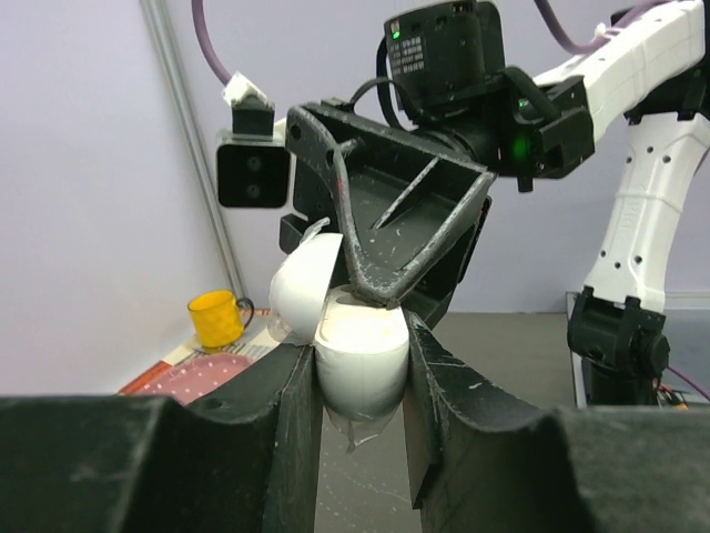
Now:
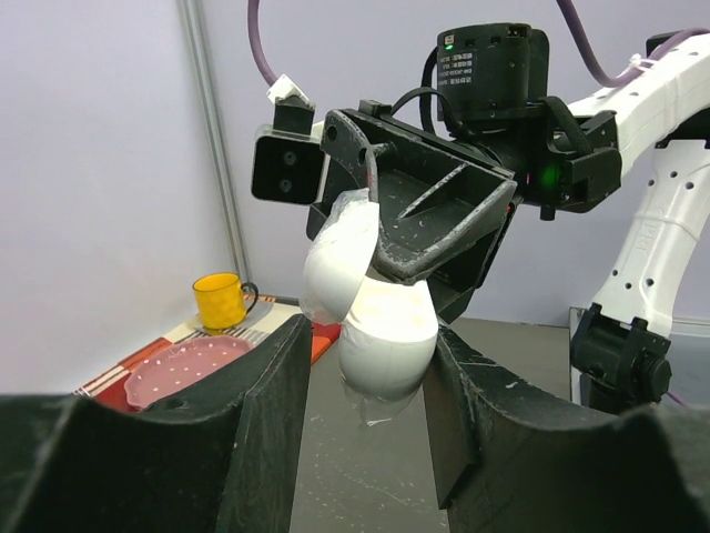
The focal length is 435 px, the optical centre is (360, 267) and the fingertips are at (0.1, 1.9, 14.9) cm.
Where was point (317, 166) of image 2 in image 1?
[284, 167]
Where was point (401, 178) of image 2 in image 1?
[373, 176]
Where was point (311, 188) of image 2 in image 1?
[280, 191]
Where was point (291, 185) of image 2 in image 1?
[259, 190]
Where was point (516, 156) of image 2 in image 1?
[484, 134]
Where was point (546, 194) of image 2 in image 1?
[520, 167]
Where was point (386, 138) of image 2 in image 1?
[353, 133]
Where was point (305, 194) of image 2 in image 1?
[275, 198]
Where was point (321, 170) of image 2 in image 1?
[288, 171]
